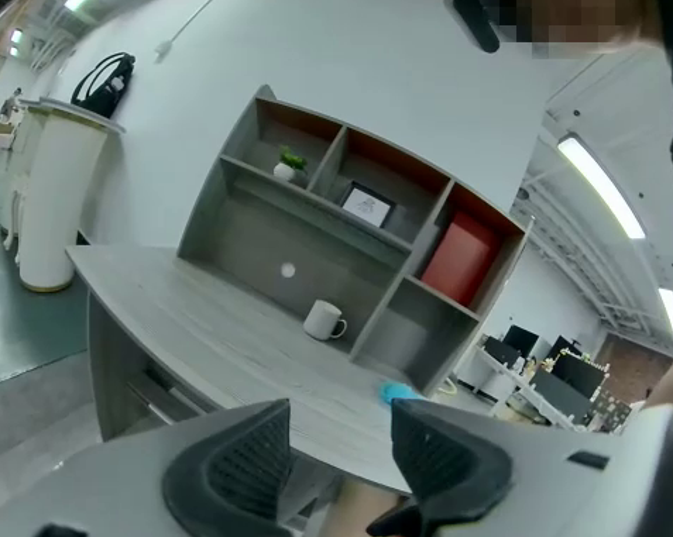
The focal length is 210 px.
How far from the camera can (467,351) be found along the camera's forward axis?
3.128 meters

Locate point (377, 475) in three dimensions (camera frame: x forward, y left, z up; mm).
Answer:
(215, -56, -291)

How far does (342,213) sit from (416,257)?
274mm

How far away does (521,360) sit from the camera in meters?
2.101

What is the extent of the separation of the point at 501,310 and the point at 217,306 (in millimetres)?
4091

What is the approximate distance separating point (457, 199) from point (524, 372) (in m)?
2.852

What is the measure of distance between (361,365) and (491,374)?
4.010 m

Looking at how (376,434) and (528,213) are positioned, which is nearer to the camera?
(376,434)

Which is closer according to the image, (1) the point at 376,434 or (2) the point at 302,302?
(1) the point at 376,434

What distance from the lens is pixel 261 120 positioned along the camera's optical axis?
65.2 cm

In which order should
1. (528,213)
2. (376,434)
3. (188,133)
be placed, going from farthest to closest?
(528,213) → (188,133) → (376,434)

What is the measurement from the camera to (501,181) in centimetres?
60.8

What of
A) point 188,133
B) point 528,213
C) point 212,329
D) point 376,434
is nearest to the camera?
point 376,434

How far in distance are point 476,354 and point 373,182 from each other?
3786 millimetres

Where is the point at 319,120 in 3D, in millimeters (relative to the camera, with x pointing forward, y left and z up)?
(568, 51, 433)

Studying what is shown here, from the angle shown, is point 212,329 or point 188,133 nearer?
point 212,329

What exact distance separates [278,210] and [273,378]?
0.537 meters

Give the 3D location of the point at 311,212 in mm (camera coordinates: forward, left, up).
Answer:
(667, 80, 179)

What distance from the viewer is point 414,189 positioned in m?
0.641

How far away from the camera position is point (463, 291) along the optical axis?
1.939ft

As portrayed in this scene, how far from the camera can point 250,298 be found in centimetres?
62.7

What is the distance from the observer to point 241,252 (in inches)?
28.34

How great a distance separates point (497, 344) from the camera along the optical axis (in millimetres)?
2599
